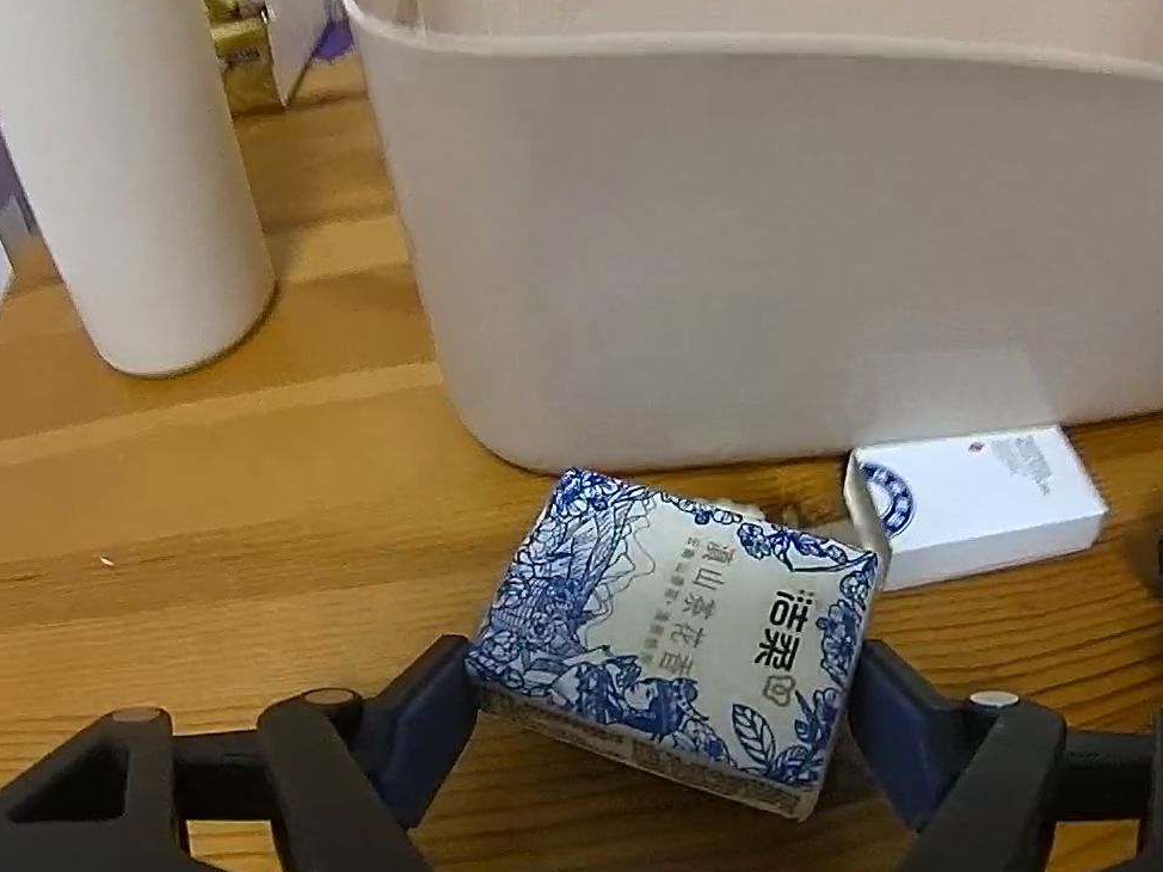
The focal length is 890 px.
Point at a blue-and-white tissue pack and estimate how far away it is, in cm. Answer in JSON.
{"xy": [677, 620], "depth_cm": 14.0}
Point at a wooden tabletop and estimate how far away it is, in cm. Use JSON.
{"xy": [188, 524], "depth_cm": 20.3}
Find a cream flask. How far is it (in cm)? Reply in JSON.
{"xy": [116, 142], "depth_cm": 18.1}
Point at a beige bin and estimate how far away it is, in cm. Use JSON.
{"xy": [856, 238], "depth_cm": 15.7}
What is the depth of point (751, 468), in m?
0.22
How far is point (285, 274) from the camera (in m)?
0.27
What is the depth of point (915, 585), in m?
0.20
